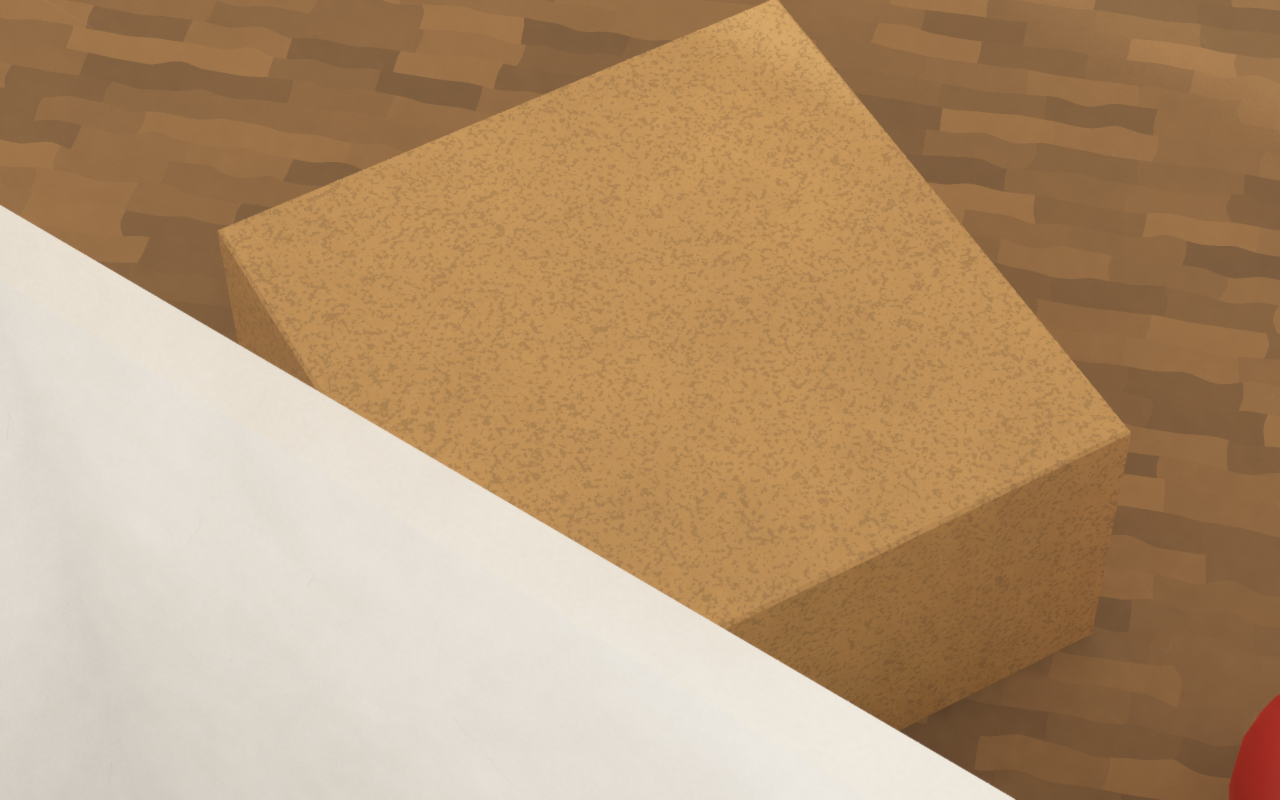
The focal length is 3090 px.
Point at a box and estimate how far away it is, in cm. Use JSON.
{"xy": [718, 361], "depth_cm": 65.7}
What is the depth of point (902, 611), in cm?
65.1
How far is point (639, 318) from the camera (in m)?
0.664
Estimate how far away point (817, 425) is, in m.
0.646
